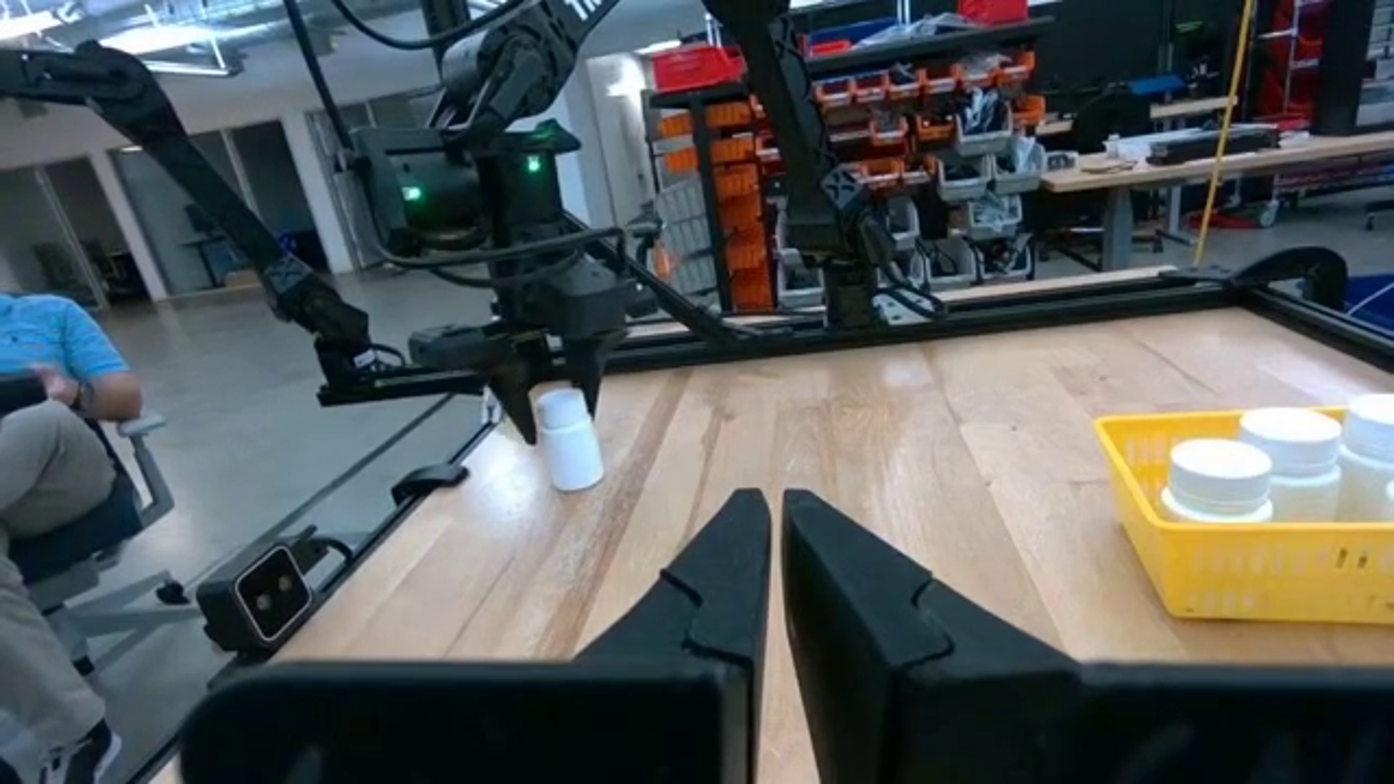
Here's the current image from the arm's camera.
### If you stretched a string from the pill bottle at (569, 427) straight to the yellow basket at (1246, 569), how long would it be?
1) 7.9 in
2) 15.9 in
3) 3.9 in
2

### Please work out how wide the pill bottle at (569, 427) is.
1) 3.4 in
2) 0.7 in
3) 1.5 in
3

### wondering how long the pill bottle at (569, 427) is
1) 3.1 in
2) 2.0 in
1

